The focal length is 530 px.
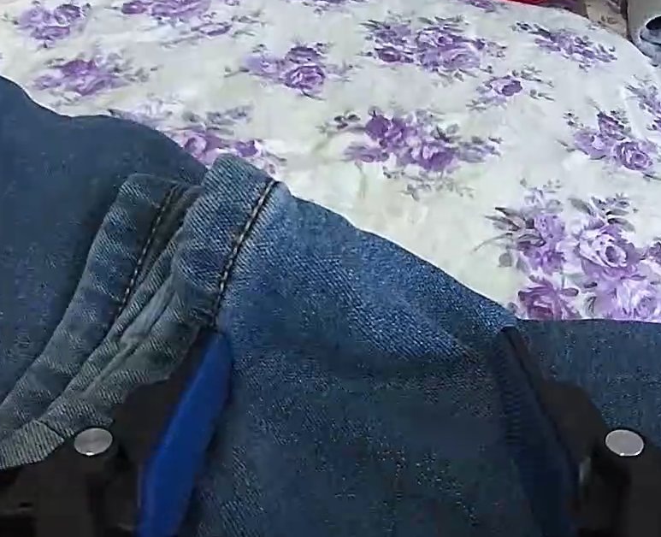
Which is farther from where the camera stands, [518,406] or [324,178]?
[324,178]

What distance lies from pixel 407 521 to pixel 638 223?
0.152 meters

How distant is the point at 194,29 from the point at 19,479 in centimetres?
25.4

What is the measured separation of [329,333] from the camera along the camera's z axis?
0.115m

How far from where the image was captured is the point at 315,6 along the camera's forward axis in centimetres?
29.1

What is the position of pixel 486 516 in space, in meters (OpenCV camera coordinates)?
(0.030, 0.050, 0.093)

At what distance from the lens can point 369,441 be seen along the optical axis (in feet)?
0.347

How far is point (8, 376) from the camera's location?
0.378ft

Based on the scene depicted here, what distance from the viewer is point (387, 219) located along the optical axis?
0.581 feet

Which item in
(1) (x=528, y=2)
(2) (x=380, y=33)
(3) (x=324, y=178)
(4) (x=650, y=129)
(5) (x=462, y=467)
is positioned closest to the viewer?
(5) (x=462, y=467)

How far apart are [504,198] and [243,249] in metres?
0.111

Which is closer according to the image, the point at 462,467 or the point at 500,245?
the point at 462,467

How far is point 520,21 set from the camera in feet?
0.972

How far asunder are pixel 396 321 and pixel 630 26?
32.7 cm

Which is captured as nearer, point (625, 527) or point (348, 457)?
point (625, 527)

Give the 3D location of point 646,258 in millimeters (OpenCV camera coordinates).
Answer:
(116, -1, 170)

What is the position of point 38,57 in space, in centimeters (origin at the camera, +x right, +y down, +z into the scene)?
(-15.8, -10.7, 23.4)

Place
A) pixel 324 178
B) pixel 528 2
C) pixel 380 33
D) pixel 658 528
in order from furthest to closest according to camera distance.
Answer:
pixel 528 2, pixel 380 33, pixel 324 178, pixel 658 528

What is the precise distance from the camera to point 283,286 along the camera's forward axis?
0.114m

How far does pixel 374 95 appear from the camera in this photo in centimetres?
23.0

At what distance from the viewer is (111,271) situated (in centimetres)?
12.6

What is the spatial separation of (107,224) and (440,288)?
87mm
